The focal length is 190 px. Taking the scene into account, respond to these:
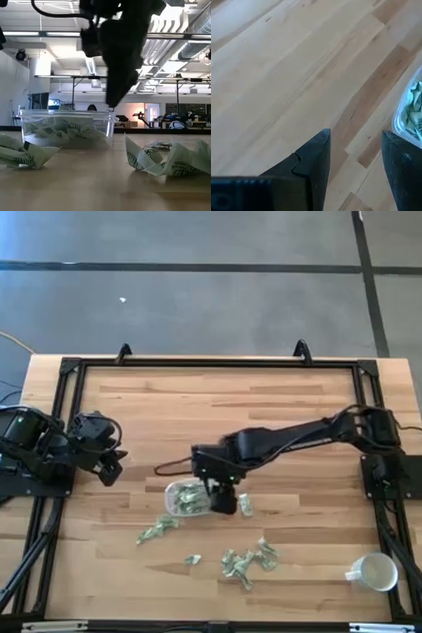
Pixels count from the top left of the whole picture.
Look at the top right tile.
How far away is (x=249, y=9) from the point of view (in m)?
0.370

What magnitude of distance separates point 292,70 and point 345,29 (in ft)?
0.439

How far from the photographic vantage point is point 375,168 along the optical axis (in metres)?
0.282

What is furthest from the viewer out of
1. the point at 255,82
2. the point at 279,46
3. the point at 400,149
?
the point at 279,46

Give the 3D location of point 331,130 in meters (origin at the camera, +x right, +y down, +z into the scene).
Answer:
(0.025, 0.039, 0.300)

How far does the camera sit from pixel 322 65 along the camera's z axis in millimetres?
336

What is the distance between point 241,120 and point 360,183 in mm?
202

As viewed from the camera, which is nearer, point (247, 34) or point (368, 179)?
point (368, 179)

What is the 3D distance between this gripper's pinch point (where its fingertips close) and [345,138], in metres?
0.193

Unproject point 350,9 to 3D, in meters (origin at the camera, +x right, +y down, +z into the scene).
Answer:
(0.069, -0.196, 0.379)

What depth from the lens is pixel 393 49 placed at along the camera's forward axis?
13.84 inches

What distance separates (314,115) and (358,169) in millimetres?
108

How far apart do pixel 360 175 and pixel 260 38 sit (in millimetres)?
287

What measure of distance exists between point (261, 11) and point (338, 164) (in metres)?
0.309

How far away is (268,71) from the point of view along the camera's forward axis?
330 mm

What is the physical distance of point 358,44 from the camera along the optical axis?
353mm

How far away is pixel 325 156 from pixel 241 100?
25.3cm

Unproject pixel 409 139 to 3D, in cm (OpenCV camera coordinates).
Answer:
(15.0, 5.4, 28.8)

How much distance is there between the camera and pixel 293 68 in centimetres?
33.3

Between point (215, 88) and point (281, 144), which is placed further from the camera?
point (215, 88)

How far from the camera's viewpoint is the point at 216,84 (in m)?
0.321

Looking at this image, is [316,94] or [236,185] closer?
[236,185]

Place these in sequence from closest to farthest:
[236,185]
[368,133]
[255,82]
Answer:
[236,185]
[368,133]
[255,82]

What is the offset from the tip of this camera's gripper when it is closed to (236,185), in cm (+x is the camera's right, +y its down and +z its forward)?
(-3.9, -0.5, -7.0)

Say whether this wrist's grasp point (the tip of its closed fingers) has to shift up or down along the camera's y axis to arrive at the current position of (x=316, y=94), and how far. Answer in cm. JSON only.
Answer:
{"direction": "up", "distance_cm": 3.8}

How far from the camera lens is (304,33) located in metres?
0.357

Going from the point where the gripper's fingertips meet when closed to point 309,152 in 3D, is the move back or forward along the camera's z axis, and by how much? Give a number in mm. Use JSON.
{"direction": "back", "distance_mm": 29}
